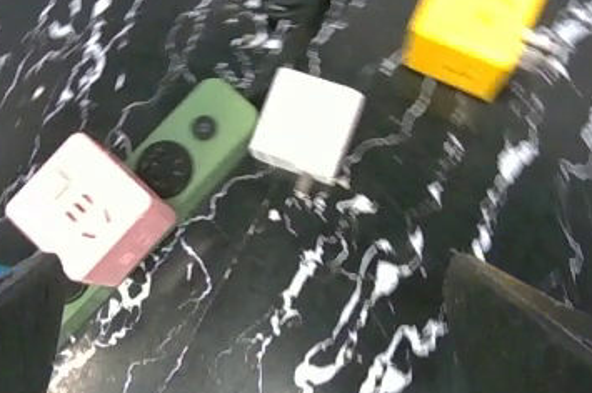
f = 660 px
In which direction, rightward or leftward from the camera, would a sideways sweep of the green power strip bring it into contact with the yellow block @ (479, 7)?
rightward
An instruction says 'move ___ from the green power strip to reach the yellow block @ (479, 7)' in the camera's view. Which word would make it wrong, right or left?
left
